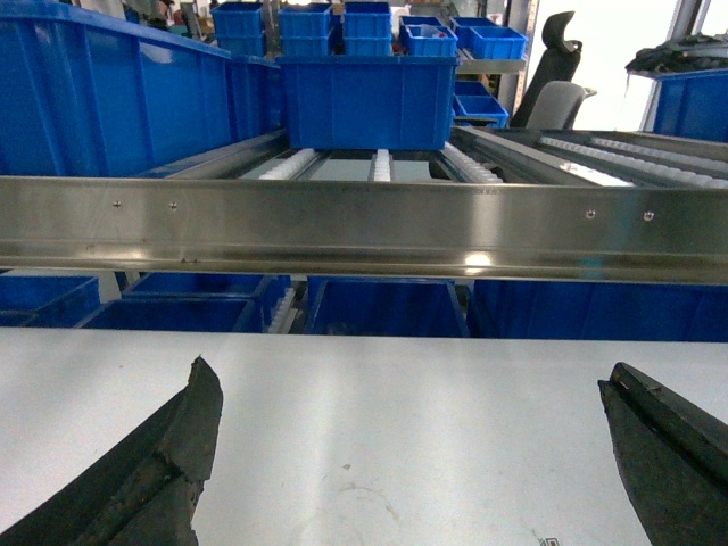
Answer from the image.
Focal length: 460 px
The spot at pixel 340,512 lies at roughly 14 inches from the camera.
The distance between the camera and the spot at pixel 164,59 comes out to 23 inches.
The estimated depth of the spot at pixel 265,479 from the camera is 15 inches.
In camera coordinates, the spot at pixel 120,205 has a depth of 18 inches.
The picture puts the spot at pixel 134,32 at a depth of 20 inches.
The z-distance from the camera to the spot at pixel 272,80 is 37 inches.
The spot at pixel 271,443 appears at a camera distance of 16 inches.
